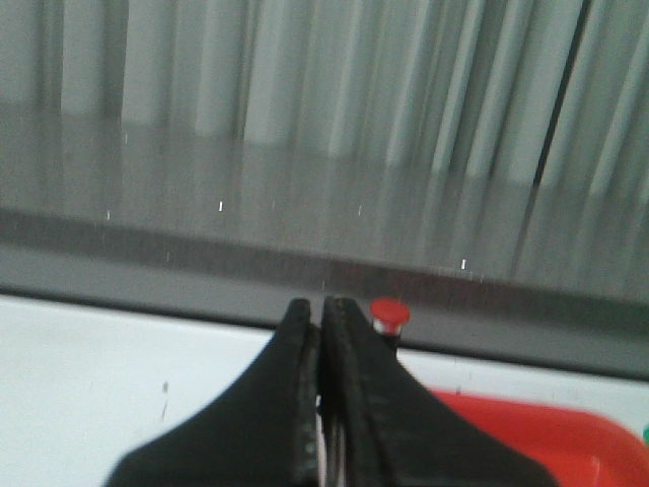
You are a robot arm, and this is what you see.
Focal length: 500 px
Estimate the distance that separates the spot at (539,180) and the spot at (610,308). Report lengths in millimetres. Just the number.
683
What's the range from the camera to the spot at (539,180) in millimetres? Just the number.
1165
Distance of the spot at (556,110) from the lens in millimetres? Just the number.
1110
What's the range from the camera to the spot at (312,144) in millimetres? Just the number.
1143
depth of the spot at (610,308)
Report lengths in millimetres. Just the number.
538
Find the depth of the spot at (593,458). Report lengths in millimetres. Just the number.
419
the spot at (494,455) or the spot at (156,126) nearer to camera
spot at (494,455)
